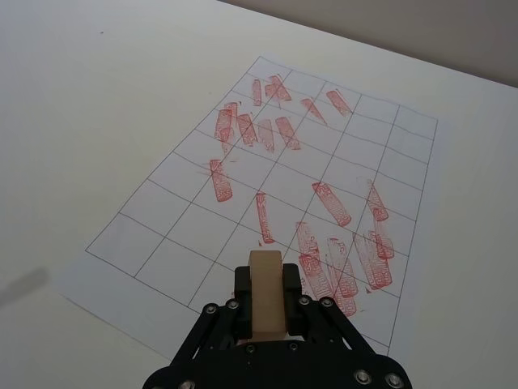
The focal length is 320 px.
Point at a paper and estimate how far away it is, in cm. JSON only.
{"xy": [304, 166], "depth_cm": 26.2}
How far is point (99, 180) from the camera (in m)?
0.245
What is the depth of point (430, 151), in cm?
27.8
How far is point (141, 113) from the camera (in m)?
0.283
